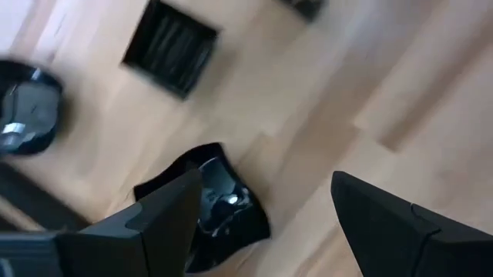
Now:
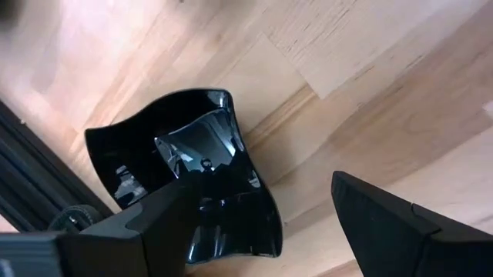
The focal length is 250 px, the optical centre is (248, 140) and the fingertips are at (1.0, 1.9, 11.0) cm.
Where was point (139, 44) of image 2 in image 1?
[155, 132]
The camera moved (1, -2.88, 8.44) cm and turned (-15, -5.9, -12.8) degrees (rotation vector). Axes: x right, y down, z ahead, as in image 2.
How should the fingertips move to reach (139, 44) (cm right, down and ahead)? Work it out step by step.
Same point in image 1: (155, 132)
Lens distortion: small
Without the rotation = (155, 132) rotated by (15, 5.9, 12.8) degrees = (191, 48)
Disparity in x = 191 - 139 = 52 px
Pixels from centre = 191 - 248 = -57 px
Depth = (focal length * move right - pixels from centre * move ahead) / disparity = (250 * 1 - (-57) * 8.44) / 52 = (250 - (-481.08)) / 52 = 731.08 / 52 = 14.1 cm
Right of the camera = (x - centre x) * depth / focal length = (139 - 248) * 14.1 / 250 = -6.1 cm
Down from the camera = (y - centre y) * depth / focal length = (44 - 140) * 14.1 / 250 = -5.4 cm
From the fingertips = (right, down, depth) - fingertips = (-6.1, -5.4, 14.1) - (1.0, 1.9, 11.0) = (-7.1, -7.3, 3.1) cm
Between the fingers? no
